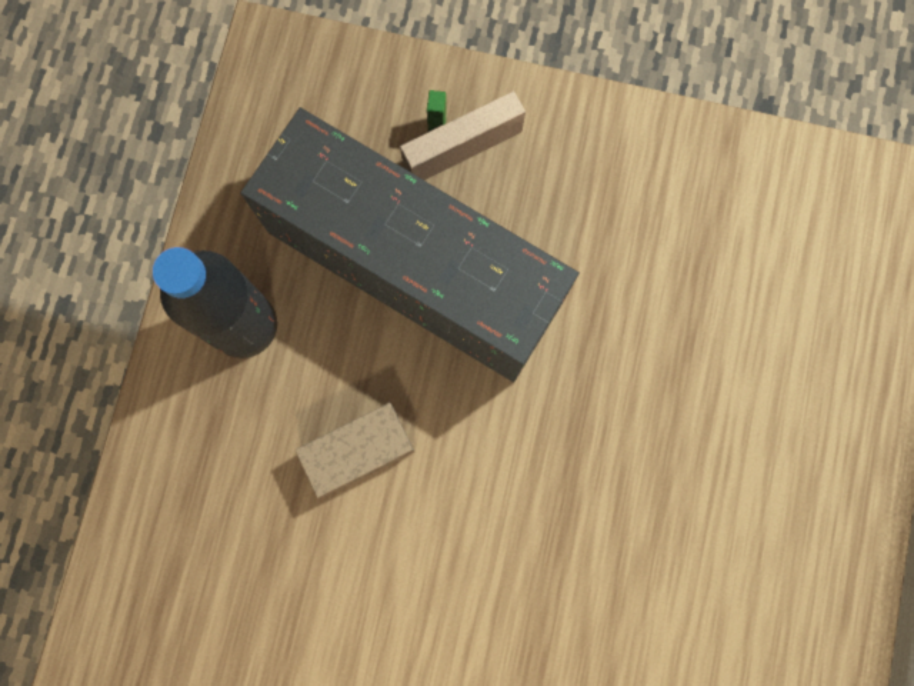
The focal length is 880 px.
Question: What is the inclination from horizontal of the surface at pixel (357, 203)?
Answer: 0 deg

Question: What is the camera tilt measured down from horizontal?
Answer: 80 deg

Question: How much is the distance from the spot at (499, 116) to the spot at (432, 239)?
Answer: 145 millimeters

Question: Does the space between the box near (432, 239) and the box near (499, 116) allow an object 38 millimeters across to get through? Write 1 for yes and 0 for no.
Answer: 0

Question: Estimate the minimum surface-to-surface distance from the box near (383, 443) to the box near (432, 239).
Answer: 69 millimeters

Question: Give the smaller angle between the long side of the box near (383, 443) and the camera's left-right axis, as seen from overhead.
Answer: 27 deg

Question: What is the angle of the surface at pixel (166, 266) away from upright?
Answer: 90 deg

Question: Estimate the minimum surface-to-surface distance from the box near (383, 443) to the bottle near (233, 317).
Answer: 88 millimeters

